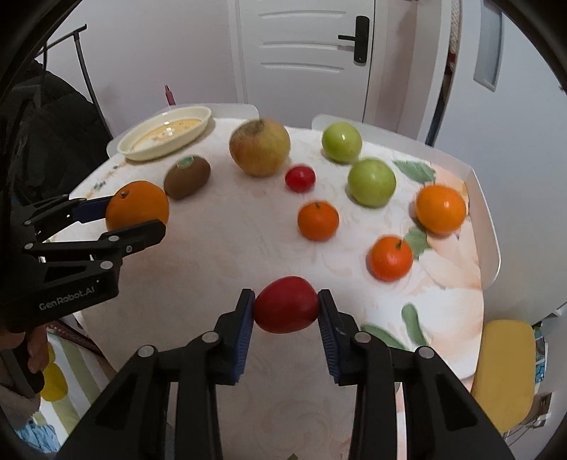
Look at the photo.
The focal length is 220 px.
If I drew a straight line from the surface at (189, 271) to the surface at (446, 239), how long would it be? A rough figure will do. Don't use digits.
Twenty-six centimetres
Report the depth value at the surface at (253, 425). A rough figure will do. Don't use digits.
Ten centimetres
What's the depth to the surface at (453, 139)? A rough figure will do. Don't use digits.
Twenty-six centimetres
How far apart, point to point, are the surface at (305, 61) and the surface at (453, 139)? A rough figure will do. Don't use digits.
Ninety-nine centimetres
